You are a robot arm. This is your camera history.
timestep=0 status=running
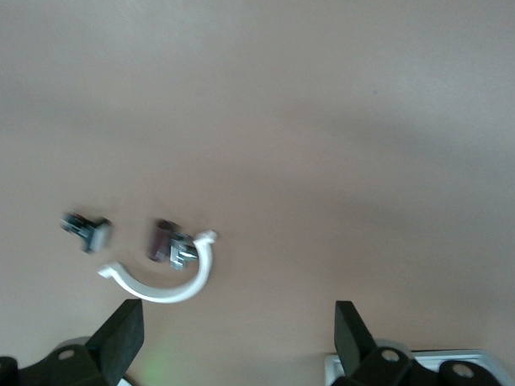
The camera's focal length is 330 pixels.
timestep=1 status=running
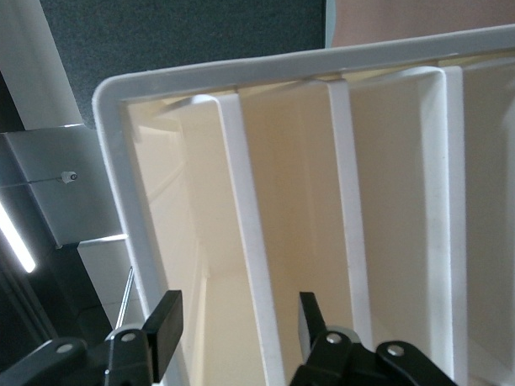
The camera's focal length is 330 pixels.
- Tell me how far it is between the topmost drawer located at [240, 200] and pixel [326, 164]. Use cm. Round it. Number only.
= 7
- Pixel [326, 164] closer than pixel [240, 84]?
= no
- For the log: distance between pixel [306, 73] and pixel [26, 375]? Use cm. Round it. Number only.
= 18
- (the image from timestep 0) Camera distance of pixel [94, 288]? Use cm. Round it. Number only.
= 56
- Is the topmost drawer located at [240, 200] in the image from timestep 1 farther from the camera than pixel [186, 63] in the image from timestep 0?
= no
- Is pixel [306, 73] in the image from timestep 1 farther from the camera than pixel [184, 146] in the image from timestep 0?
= no
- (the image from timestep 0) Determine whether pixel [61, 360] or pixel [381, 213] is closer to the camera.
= pixel [61, 360]
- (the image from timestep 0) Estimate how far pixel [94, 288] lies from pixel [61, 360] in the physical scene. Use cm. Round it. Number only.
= 52
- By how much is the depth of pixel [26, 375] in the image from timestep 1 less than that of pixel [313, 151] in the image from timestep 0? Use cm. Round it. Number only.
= 36
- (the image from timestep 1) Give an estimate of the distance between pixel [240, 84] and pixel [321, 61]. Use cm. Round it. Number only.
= 5
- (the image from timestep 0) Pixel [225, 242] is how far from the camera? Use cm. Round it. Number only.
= 52
